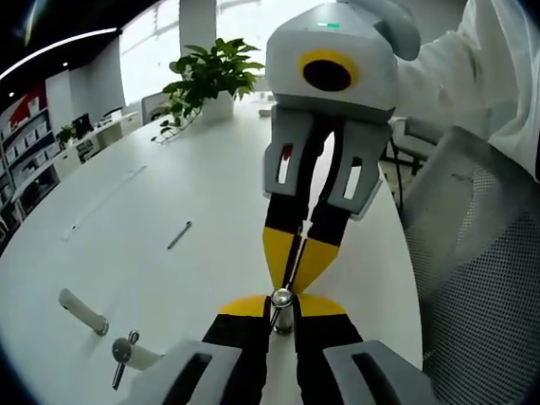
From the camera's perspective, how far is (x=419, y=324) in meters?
0.13

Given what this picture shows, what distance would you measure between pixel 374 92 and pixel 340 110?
1.18 inches

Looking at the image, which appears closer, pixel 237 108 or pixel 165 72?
pixel 237 108

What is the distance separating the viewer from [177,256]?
0.22 m

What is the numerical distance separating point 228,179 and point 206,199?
67mm

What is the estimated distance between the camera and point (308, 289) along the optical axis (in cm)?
18.2

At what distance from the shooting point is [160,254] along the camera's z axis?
0.23 m

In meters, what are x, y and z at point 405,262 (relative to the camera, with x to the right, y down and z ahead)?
(0.161, 0.071, 0.192)

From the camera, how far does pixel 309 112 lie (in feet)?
0.41

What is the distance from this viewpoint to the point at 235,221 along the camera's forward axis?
10.68 inches

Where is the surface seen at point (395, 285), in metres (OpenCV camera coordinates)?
(0.134, 0.089, 0.171)

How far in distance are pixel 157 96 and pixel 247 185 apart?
6.676ft

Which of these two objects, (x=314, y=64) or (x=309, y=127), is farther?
(x=309, y=127)

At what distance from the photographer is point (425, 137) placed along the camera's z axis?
143.2cm

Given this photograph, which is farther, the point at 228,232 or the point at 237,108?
the point at 237,108

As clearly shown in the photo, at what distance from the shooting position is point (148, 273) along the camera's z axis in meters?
0.20

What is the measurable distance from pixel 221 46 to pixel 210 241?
0.76 metres
